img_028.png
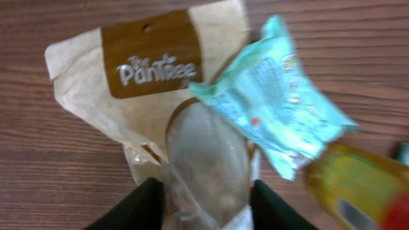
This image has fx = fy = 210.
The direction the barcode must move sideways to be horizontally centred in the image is left.
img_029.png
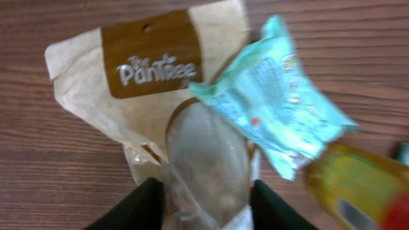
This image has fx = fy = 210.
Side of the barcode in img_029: right.
